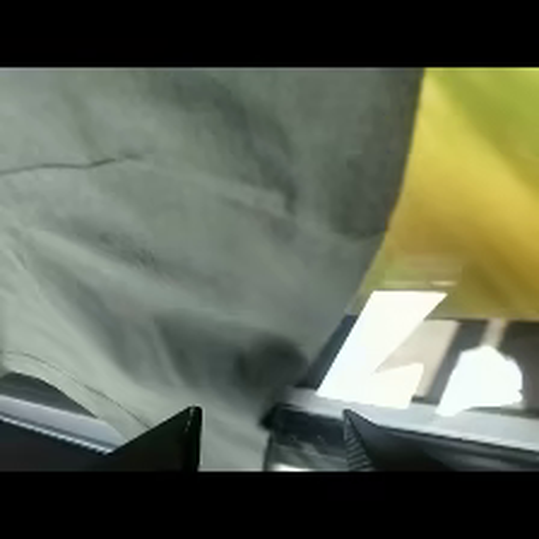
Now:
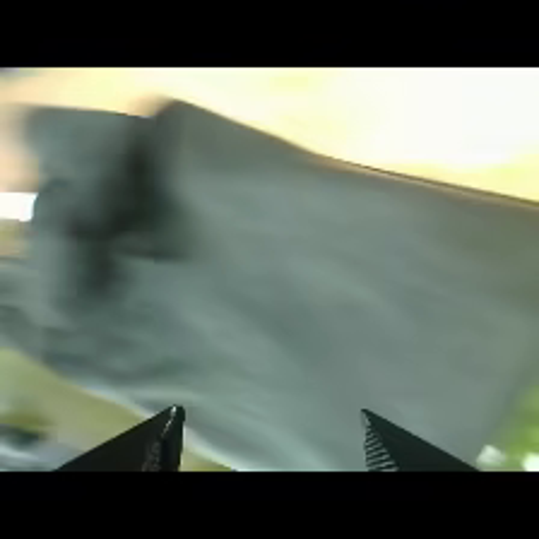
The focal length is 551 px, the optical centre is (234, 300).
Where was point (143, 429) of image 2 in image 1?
on the gripper
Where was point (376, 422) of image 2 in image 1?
on the gripper
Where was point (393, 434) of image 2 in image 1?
on the gripper
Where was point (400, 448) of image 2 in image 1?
on the gripper
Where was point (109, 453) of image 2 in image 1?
on the gripper
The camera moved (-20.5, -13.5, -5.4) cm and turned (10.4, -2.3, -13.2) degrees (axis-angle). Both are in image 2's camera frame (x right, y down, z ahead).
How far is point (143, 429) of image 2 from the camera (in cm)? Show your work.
Same point in image 1: it moves with the camera, so can't triangulate
Depth by eye ~ 16.7 cm
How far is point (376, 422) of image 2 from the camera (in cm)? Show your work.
Same point in image 1: it moves with the camera, so can't triangulate
Depth by eye ~ 17.8 cm
